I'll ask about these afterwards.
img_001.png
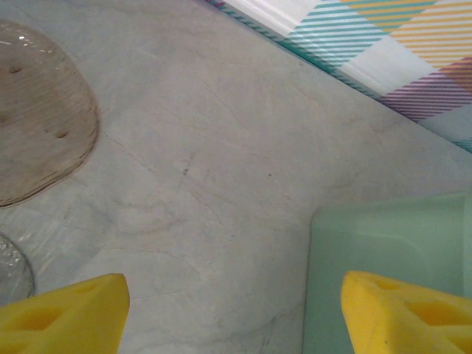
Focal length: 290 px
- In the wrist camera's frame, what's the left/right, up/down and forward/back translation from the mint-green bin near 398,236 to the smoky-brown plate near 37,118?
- Left: 30 cm; up: 10 cm; forward: 2 cm.
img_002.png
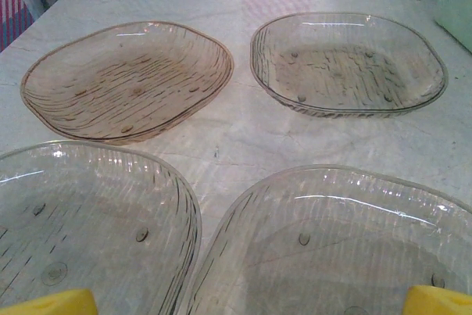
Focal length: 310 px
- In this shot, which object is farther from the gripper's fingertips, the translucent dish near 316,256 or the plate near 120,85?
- The plate.
